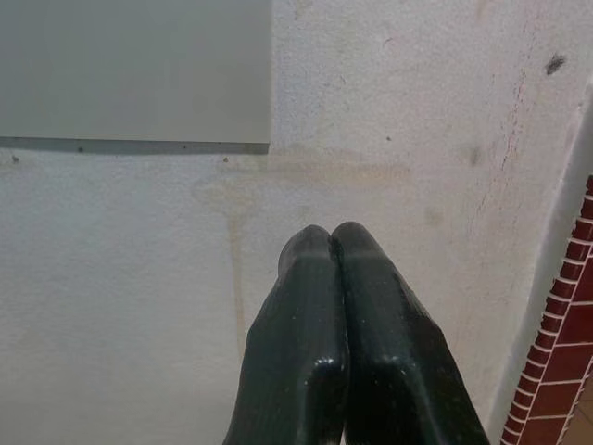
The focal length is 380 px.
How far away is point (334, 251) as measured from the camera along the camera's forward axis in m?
0.082

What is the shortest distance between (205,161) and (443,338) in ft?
0.967

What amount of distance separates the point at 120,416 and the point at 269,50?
419 mm

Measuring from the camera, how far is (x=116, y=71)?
30.0 centimetres

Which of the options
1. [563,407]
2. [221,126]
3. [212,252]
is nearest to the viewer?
[221,126]

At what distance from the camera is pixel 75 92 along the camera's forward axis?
30.4 centimetres

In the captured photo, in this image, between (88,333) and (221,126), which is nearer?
(221,126)

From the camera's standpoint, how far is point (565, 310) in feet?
1.298

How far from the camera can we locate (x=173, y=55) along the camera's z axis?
0.977ft

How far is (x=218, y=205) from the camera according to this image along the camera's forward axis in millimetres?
350

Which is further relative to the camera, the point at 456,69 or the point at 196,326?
the point at 196,326

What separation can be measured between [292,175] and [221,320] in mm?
167

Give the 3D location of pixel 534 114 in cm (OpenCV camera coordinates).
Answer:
(20.9, -9.0, 34.1)

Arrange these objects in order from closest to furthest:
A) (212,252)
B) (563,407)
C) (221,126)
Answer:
(221,126) < (212,252) < (563,407)

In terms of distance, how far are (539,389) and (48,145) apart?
552mm

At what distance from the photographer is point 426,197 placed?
362 mm

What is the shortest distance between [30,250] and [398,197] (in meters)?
0.343

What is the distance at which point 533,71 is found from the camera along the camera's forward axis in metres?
0.328

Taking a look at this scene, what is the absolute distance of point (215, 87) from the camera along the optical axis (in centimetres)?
30.9

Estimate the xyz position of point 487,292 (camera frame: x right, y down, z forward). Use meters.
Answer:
(0.200, 0.079, 0.405)

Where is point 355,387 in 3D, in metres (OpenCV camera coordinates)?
(0.009, 0.027, 0.061)

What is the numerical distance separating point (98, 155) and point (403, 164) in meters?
0.263
